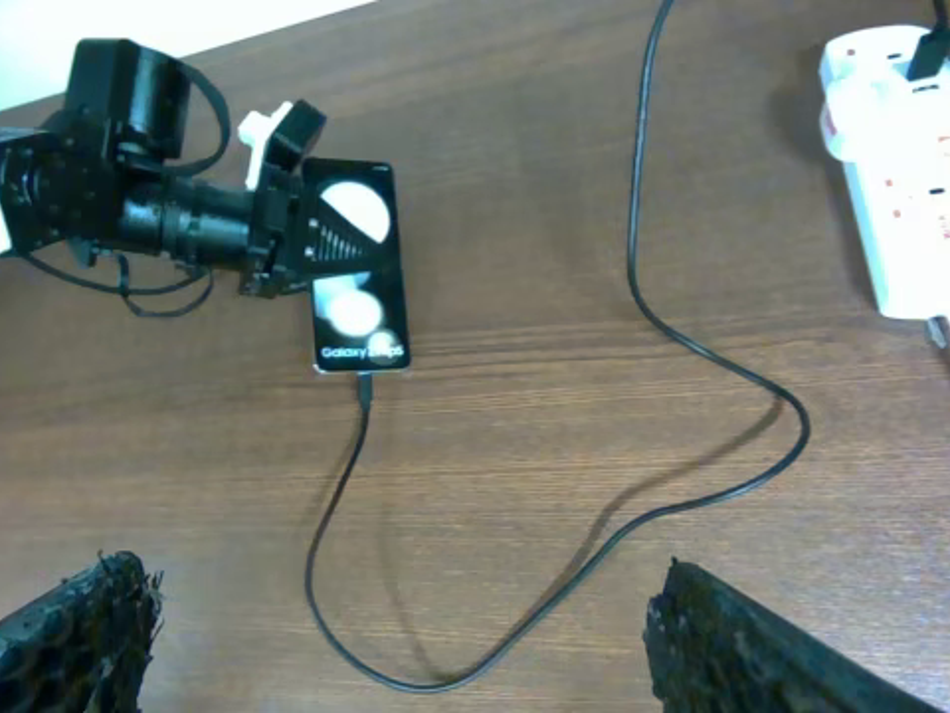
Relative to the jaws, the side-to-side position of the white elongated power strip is 30.9 cm to the right.
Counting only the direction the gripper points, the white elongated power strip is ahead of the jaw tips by 29.6 cm.
